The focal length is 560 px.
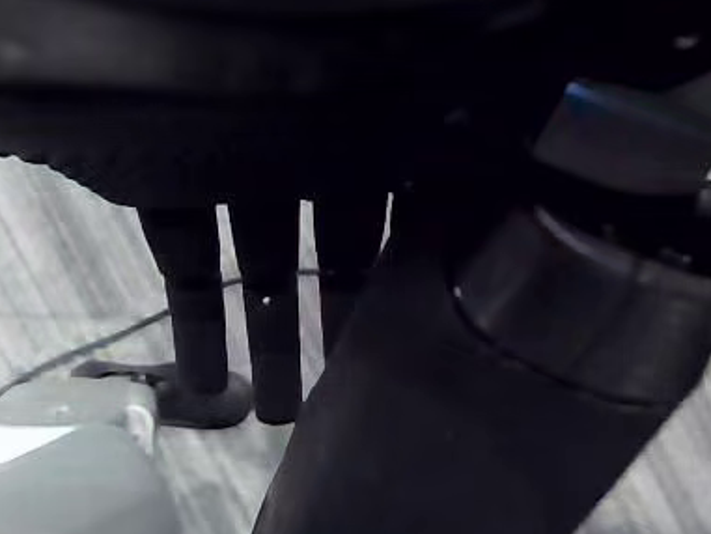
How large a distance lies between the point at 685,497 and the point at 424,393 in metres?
0.83

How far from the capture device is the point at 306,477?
0.265 ft

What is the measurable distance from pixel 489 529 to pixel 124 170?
0.216ft

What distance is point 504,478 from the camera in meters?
0.07

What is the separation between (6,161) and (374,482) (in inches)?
27.34

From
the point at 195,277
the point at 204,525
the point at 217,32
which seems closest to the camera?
the point at 217,32

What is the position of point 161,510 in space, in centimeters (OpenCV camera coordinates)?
(-8.2, 10.3, 22.8)

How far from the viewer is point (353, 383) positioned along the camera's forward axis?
0.237ft

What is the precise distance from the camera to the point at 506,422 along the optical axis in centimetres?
6.4

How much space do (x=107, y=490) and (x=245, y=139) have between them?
19.8 centimetres

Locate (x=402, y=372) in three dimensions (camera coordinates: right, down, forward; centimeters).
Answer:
(0.6, 1.3, 6.7)

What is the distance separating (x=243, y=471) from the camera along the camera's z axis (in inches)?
24.92

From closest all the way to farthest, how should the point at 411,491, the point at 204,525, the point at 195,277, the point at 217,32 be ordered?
the point at 217,32 → the point at 411,491 → the point at 195,277 → the point at 204,525

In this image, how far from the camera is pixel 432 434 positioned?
0.07 metres

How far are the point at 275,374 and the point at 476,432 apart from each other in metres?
0.09

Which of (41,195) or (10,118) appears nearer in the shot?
(10,118)

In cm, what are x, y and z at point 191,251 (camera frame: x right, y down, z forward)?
(-3.5, -0.3, 12.4)

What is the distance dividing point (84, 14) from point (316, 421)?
2.16 inches

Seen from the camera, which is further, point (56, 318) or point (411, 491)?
point (56, 318)

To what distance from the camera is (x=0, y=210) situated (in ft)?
2.05

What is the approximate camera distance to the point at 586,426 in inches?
2.47

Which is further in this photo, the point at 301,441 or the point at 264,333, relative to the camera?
the point at 264,333

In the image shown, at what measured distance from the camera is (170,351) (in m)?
0.63
